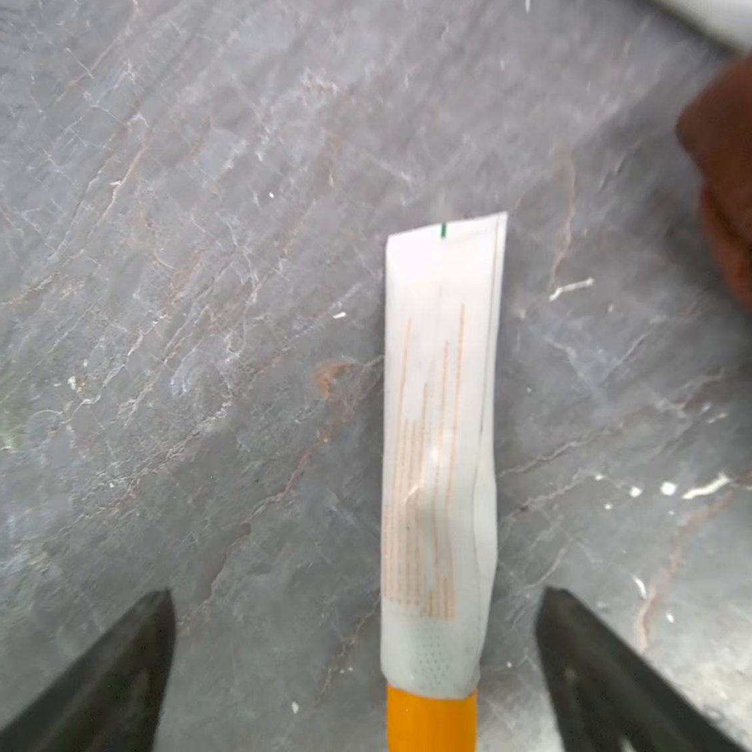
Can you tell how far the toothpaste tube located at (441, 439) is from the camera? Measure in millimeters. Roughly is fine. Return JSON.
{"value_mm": 146}

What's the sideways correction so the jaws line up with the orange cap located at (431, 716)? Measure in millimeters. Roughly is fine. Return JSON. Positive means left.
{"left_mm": -23}

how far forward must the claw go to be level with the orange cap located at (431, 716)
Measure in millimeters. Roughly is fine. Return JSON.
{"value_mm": 10}

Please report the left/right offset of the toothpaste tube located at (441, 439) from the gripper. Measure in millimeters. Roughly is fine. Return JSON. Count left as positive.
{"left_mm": -29}

